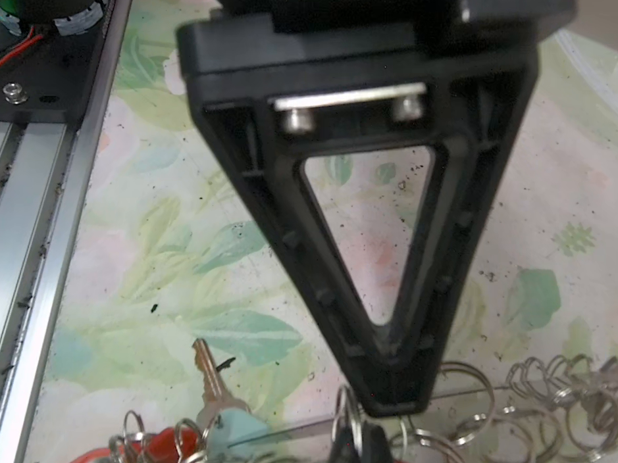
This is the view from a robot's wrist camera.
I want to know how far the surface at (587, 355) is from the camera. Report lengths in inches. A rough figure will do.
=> About 10 inches
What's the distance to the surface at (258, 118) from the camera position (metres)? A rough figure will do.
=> About 0.08 metres
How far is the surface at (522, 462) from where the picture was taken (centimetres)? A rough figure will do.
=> About 22 centimetres
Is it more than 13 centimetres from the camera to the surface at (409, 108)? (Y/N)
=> N
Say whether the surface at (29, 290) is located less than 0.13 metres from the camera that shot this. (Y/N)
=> N
